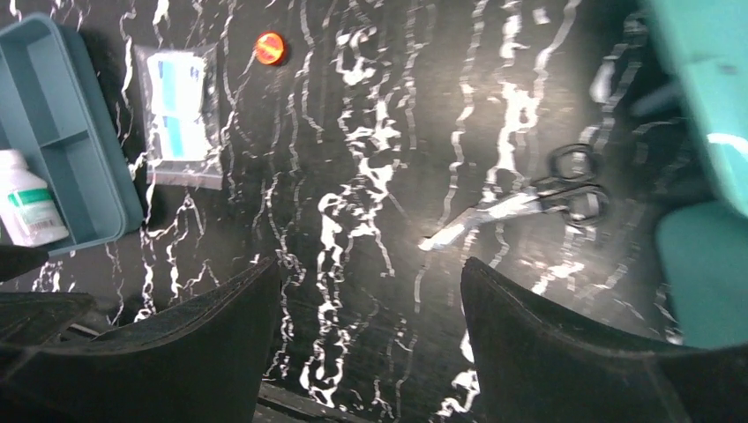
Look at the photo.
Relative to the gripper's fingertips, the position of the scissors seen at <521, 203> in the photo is higher.
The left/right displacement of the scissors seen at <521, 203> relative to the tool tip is 0.117 meters to the right.
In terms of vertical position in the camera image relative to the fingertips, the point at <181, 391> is further down.
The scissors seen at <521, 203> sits 0.294 meters from the camera.
